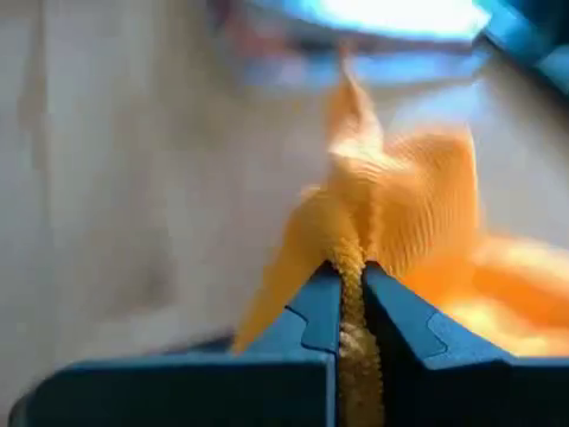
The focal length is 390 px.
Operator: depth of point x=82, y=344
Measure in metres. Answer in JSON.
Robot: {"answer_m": 0.142}
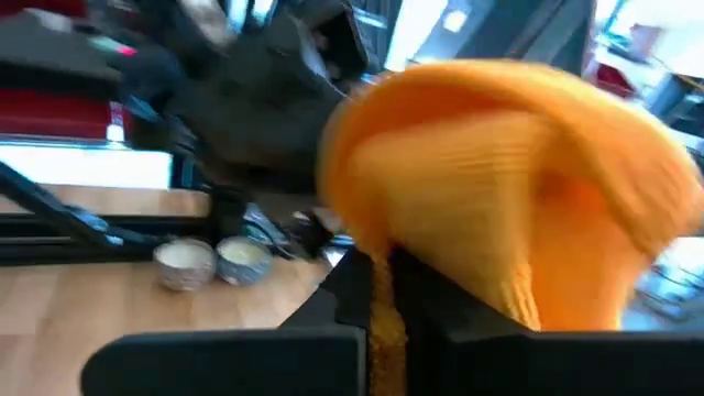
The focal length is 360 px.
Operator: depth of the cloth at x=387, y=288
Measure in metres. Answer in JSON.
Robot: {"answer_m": 0.087}
